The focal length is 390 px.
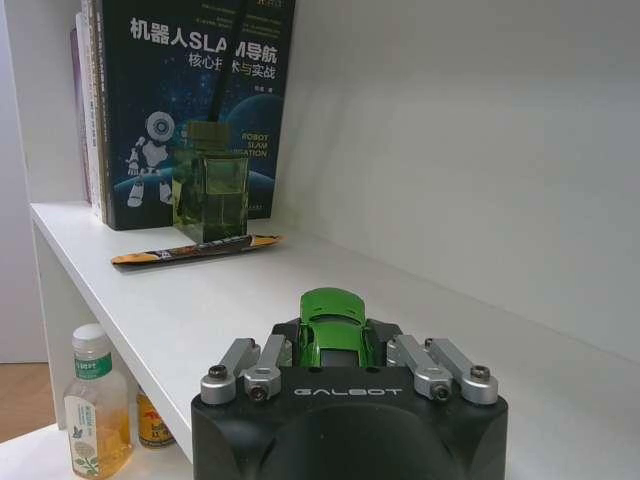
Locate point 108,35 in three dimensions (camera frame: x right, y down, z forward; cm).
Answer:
(-18.6, -18.8, 35.0)

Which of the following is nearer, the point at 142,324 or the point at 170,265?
the point at 142,324

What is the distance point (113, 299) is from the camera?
26.3cm

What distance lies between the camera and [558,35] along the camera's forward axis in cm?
24.8

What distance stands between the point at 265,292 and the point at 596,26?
0.894 ft

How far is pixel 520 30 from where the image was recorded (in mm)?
264

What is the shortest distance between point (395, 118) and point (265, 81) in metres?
0.17

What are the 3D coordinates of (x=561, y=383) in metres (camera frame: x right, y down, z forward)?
(0.137, 0.078, 0.215)

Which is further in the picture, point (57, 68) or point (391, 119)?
point (57, 68)

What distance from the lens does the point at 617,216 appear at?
0.24 m

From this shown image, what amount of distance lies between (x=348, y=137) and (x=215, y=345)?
25.6cm

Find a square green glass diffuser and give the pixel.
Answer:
(210, 195)

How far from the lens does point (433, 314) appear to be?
11.17 inches

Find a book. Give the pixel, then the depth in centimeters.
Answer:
[190, 70], 39.6 centimeters

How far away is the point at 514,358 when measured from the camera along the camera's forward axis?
23.6cm

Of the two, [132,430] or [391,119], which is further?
[132,430]

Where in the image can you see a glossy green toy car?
(333,322)

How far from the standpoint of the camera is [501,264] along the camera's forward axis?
0.972ft

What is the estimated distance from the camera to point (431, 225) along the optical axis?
0.34m

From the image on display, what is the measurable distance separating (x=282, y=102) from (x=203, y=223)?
185 mm
